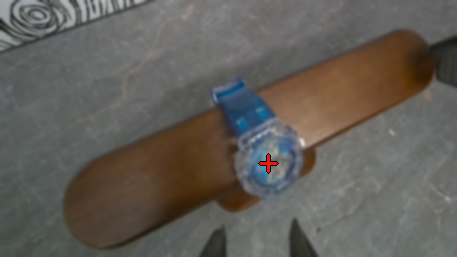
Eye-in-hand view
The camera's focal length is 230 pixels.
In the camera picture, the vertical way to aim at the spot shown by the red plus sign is up.
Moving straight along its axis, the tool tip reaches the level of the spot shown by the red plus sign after 3.0 cm.
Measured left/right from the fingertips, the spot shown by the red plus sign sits 0.6 cm right.
